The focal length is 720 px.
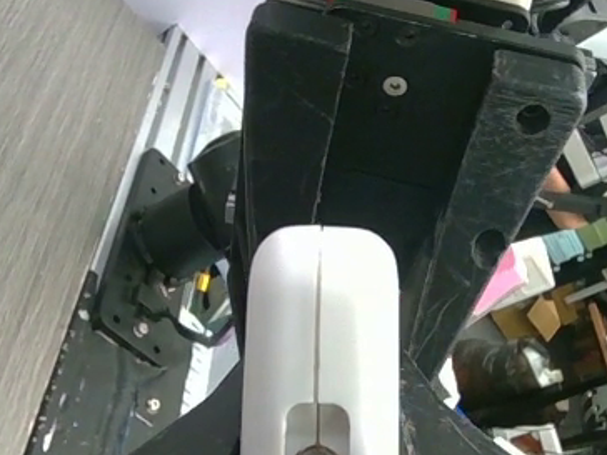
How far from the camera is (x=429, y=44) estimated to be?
160 millimetres

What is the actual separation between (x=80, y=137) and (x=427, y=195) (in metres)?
0.450

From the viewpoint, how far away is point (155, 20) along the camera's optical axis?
77.6 centimetres

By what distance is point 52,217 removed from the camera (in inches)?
20.00

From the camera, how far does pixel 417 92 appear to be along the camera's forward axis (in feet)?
0.547

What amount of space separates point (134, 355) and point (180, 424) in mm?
435

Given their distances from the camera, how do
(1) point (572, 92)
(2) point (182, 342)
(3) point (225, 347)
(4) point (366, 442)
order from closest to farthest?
(4) point (366, 442), (1) point (572, 92), (2) point (182, 342), (3) point (225, 347)

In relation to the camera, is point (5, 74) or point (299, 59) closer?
point (299, 59)

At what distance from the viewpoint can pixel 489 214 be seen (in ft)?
0.549

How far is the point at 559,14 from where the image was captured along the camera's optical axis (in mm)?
282

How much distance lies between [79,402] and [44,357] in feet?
0.116

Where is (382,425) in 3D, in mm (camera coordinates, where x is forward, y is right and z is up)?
(76, 9, -21)

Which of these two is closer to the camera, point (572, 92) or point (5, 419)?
point (572, 92)

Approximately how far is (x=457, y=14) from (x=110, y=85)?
51.9 centimetres

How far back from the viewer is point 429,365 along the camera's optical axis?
0.175 m

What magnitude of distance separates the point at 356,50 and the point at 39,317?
357 mm

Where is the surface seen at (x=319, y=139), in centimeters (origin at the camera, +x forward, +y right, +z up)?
(16.4, 0.4, 2.0)

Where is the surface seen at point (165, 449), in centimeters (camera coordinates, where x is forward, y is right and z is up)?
(8.4, -1.6, -2.6)

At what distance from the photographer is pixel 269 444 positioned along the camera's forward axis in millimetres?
75

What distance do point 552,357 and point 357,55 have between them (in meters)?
3.825

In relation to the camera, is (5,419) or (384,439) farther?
(5,419)

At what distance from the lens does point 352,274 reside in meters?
0.082

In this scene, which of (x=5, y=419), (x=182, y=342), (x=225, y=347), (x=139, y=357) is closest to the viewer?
(x=5, y=419)
